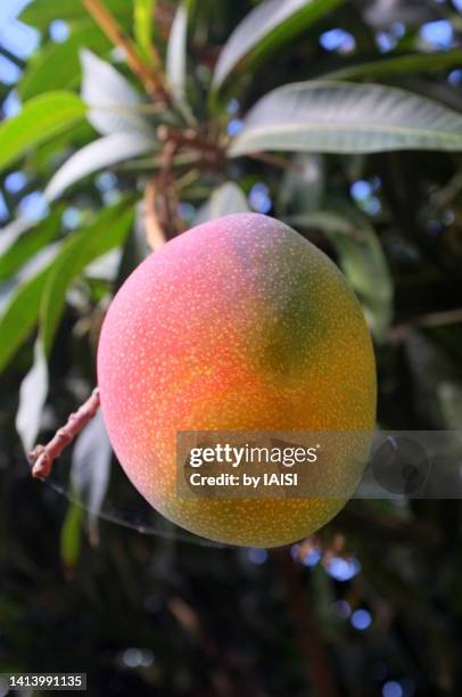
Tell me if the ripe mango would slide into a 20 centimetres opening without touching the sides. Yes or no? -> Yes
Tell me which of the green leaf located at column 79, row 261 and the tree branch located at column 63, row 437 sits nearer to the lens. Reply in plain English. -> The closer one is the tree branch.
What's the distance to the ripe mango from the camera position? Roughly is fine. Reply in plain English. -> Looks like 43 centimetres.
